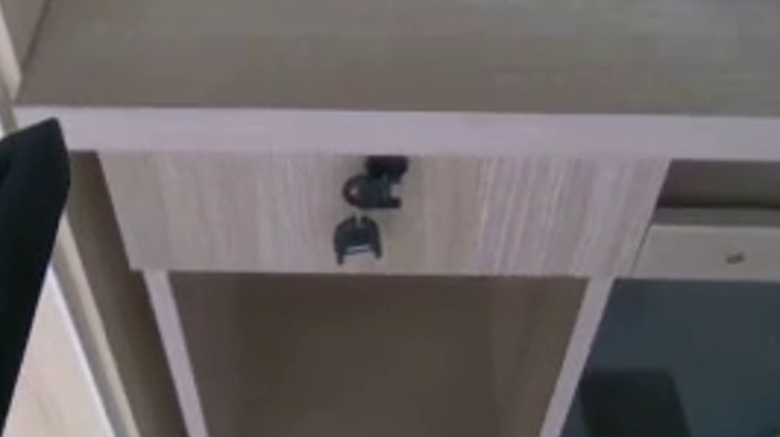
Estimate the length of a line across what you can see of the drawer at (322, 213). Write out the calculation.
True size ≈ 28.8 cm
Edge pixels: (118, 211), (648, 218)
Size in pixels = sqrt((648 - 118)^2 + (218 - 211)^2) = 530 px
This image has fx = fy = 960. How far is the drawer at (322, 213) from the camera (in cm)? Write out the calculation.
Distance = focal length * true size / size in pixels = 960 * 28.8 / 530 = 52.2 cm
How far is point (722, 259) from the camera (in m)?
0.551
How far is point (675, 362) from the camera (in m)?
1.147
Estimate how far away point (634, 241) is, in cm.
54.0
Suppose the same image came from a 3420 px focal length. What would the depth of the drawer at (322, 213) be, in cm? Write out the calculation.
Distance = focal length * true size / size in pixels = 3420 * 28.8 / 530 = 185.8 cm
